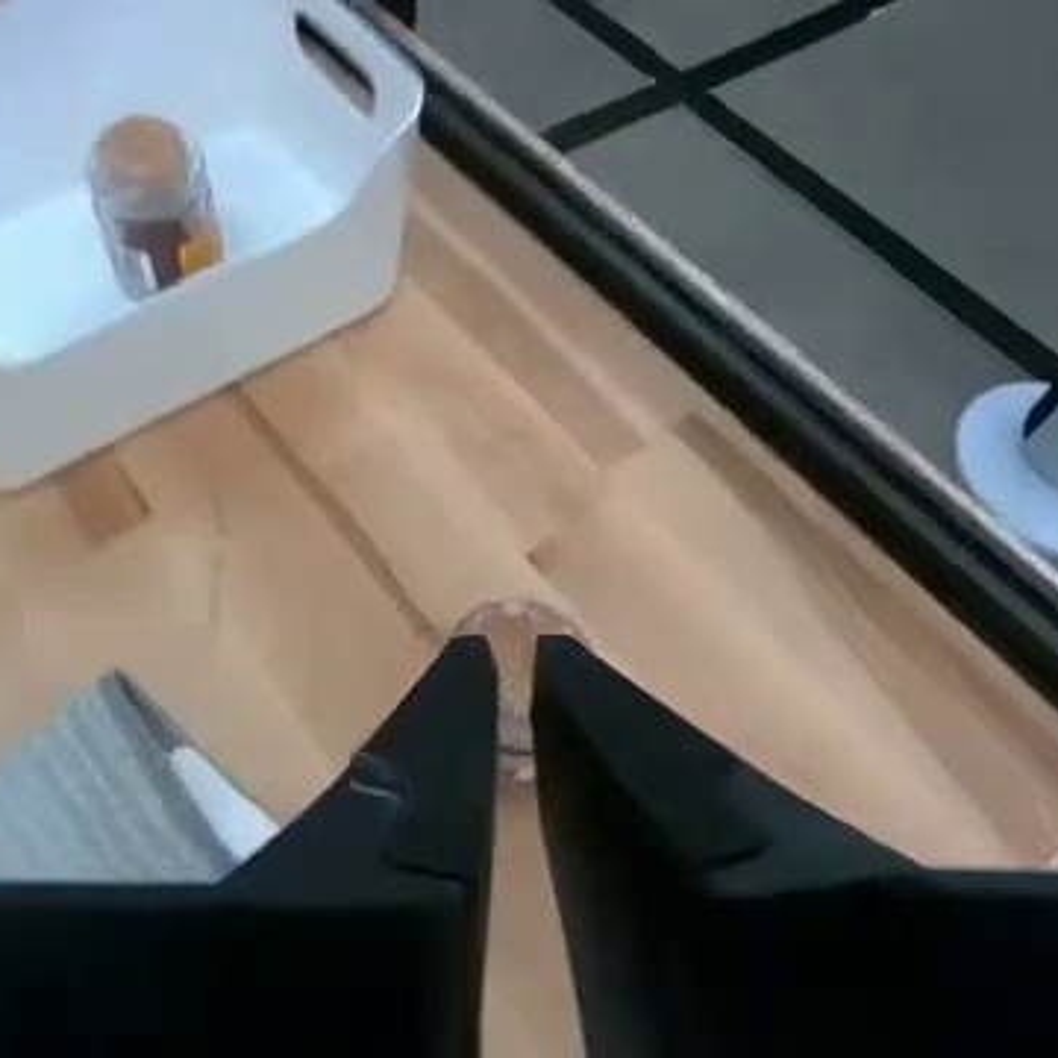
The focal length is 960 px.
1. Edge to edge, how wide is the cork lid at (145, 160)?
Approximately 3.1 centimetres
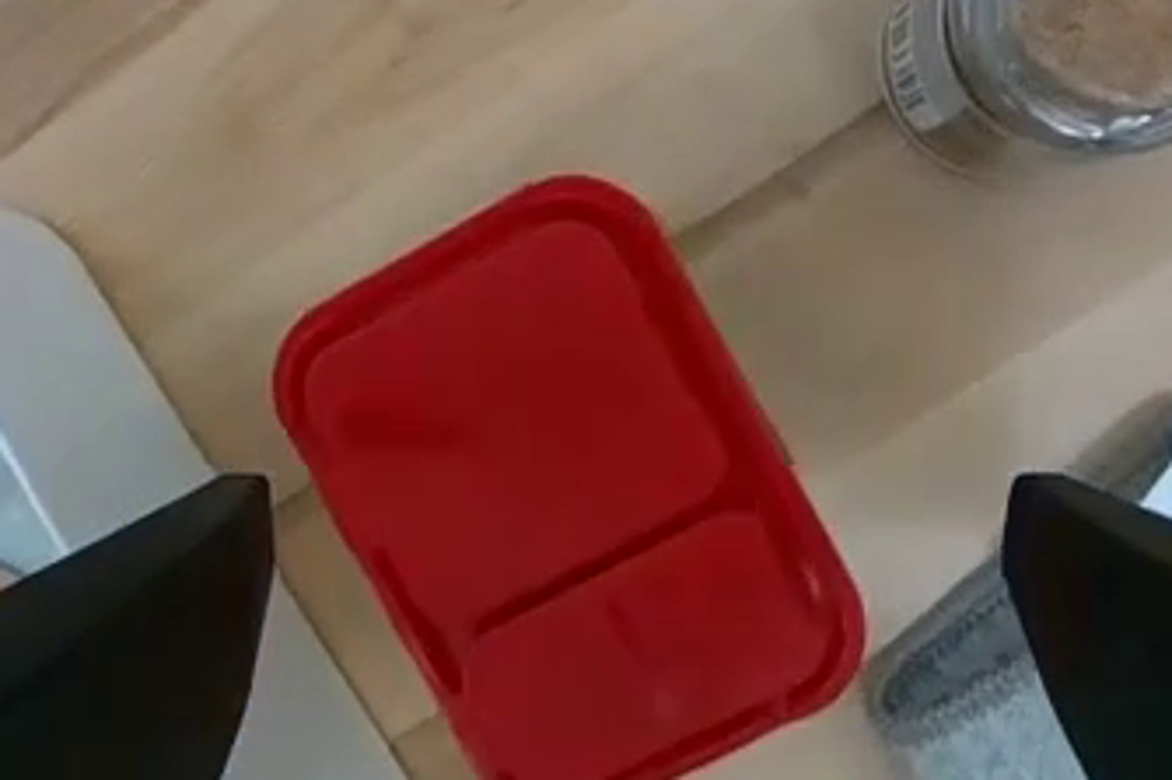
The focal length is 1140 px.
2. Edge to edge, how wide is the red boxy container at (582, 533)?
Approximately 4.6 centimetres
